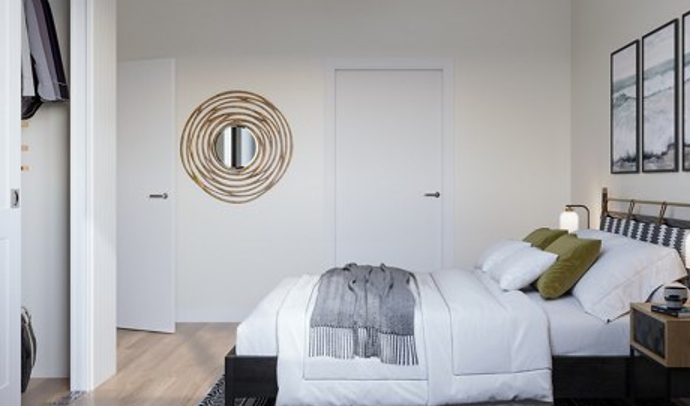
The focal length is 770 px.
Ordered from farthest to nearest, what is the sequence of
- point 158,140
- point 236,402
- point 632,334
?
point 158,140, point 236,402, point 632,334

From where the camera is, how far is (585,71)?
5.45 m

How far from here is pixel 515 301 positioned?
3456mm

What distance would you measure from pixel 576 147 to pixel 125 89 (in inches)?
133

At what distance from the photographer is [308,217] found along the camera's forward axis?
19.6 ft

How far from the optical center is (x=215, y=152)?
5.95m

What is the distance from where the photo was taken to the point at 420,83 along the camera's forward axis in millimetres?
5929

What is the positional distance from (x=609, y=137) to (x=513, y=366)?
2253 millimetres

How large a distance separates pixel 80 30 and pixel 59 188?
0.83 m

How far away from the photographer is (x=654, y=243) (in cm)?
368

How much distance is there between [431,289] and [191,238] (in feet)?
8.82

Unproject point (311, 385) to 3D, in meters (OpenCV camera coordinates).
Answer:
(-0.14, 0.76, 3.19)

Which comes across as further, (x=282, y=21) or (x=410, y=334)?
(x=282, y=21)

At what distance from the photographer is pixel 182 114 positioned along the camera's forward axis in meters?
5.95

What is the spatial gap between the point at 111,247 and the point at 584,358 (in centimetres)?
253

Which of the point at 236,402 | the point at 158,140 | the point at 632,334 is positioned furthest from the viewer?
the point at 158,140

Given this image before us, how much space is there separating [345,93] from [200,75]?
113 cm

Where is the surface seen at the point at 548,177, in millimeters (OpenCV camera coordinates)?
(1572, -197, 5888)

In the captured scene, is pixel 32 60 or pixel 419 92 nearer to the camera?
pixel 32 60

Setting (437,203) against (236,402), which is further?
(437,203)

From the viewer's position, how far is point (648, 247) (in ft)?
11.3

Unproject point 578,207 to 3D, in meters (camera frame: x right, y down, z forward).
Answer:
(1.70, 0.03, 5.55)

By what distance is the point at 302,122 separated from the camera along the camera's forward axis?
234 inches
